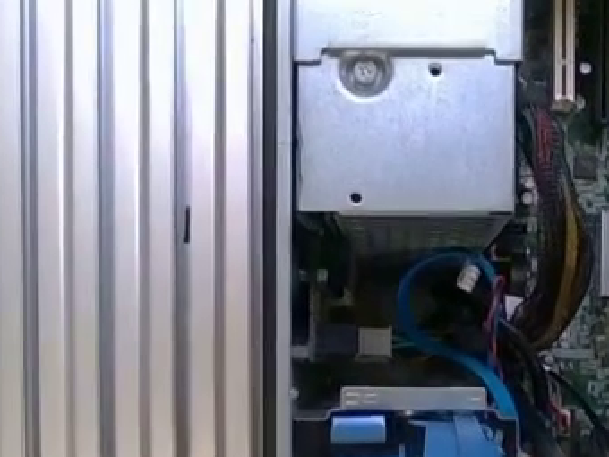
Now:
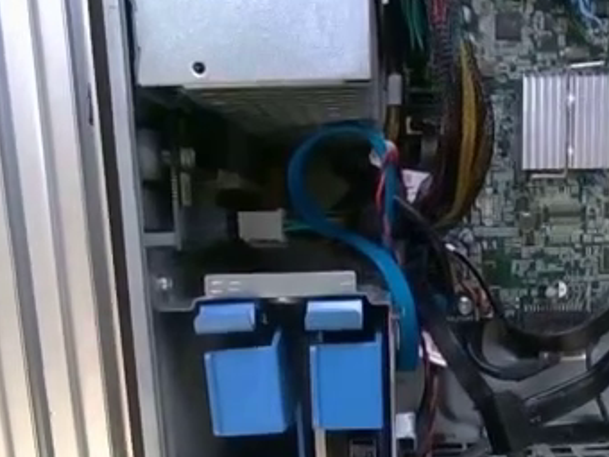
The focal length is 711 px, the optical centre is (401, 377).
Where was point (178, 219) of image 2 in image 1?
[312, 333]
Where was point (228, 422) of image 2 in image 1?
out of view
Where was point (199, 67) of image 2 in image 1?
[356, 197]
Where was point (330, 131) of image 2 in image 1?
[442, 257]
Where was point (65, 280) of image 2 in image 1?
[147, 389]
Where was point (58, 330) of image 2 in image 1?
[135, 437]
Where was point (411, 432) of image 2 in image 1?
out of view
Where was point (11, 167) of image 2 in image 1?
[107, 280]
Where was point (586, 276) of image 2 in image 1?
out of view
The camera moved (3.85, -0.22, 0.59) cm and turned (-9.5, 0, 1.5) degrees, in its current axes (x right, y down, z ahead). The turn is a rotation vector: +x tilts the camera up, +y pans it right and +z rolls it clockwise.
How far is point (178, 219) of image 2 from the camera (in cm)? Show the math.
Match in image 1: (312, 333)
Lens distortion: small
Without the rotation = (312, 333) rotated by (9.5, 0, -1.5) degrees = (307, 215)
Disparity in x = 307 - 178 = 129 px
Pixels from centre = 307 - 401 = -94 px
Depth = (focal length × move right - pixels from centre × move ahead) / disparity = (711 × 3.85 - (-94) × 0.59) / 129 = (2737.35 - (-55.46)) / 129 = 2792.81 / 129 = 21.6 cm
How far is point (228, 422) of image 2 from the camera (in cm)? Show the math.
Match in image 1: out of view, so can't triangulate
Depth by eye ≈ 21.3 cm
